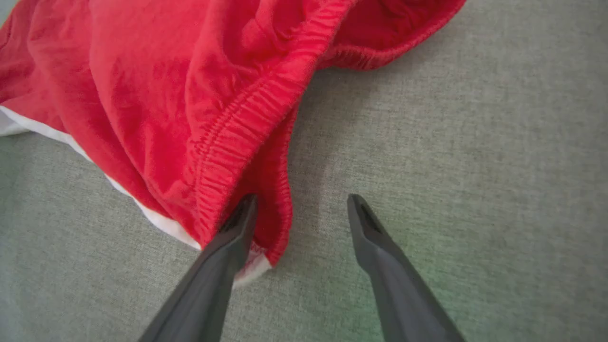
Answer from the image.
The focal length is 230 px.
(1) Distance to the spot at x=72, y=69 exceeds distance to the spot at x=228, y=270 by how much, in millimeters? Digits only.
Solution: 62
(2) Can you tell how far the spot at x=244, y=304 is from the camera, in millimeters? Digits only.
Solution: 112
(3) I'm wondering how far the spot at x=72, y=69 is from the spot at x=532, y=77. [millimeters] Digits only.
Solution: 263
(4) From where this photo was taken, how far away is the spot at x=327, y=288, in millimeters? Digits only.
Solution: 107
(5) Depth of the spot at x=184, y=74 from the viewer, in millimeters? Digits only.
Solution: 102
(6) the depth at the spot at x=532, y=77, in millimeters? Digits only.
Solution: 118
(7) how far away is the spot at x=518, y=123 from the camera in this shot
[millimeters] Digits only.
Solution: 111
